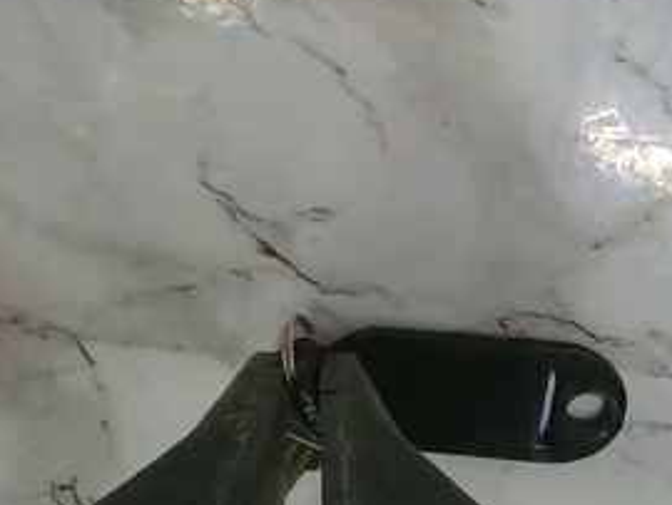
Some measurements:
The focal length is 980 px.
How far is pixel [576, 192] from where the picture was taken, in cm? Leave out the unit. 13.6
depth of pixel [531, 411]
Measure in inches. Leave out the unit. 5.9
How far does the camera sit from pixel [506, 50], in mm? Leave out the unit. 127
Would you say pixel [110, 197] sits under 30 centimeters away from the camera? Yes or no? Yes
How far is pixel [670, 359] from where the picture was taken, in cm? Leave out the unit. 14.7
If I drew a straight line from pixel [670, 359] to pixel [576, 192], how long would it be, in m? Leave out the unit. 0.032
